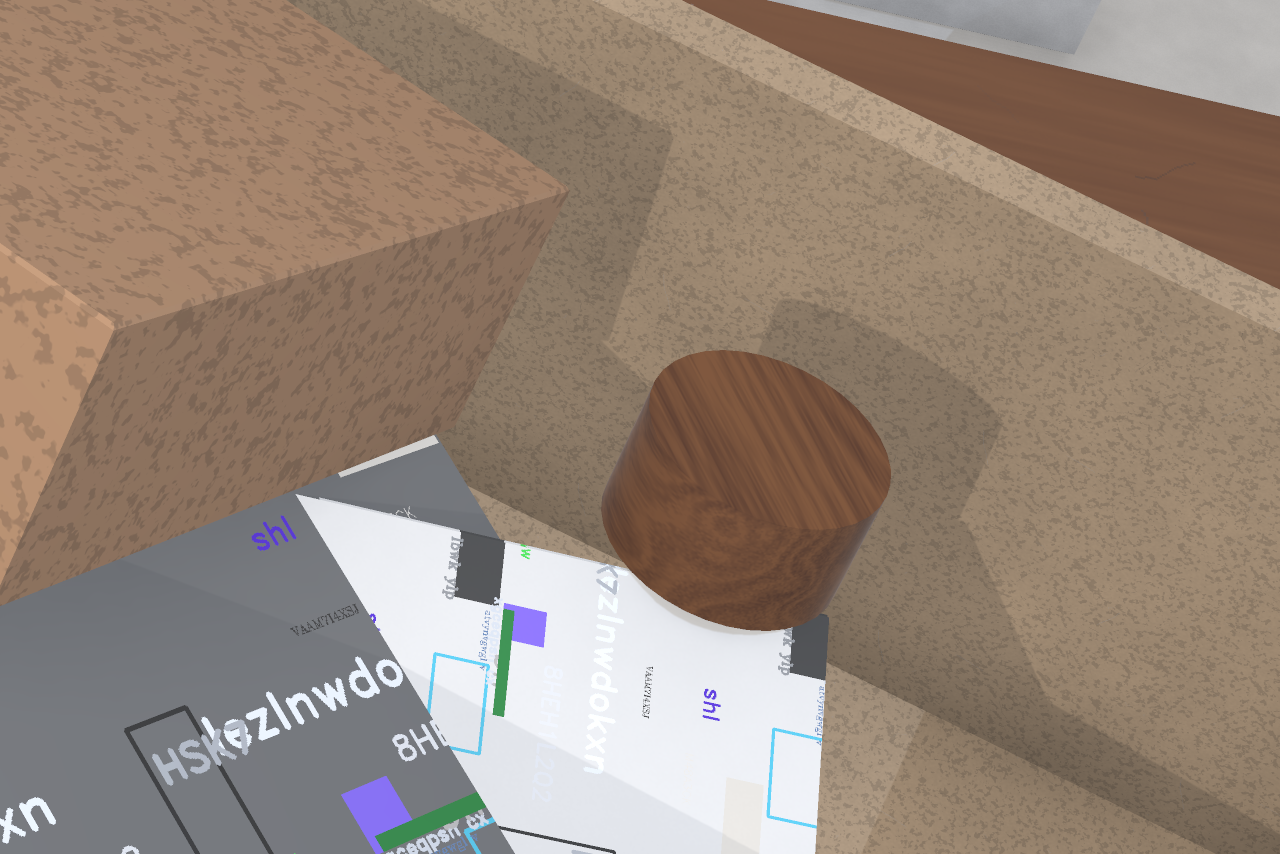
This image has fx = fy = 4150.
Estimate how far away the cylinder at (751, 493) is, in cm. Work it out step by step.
Real size ≈ 5.2 cm
Opposite edges: (630, 433), (858, 547)
Size in pixels = √((858 - 630)² + (547 - 433)²) = 255 px
Distance from the camera = focal length · real size / size in pixels = 4150 · 5.2 / 255 = 84.6 cm
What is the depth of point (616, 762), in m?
0.834
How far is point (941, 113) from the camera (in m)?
1.129
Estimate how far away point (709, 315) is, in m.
0.934
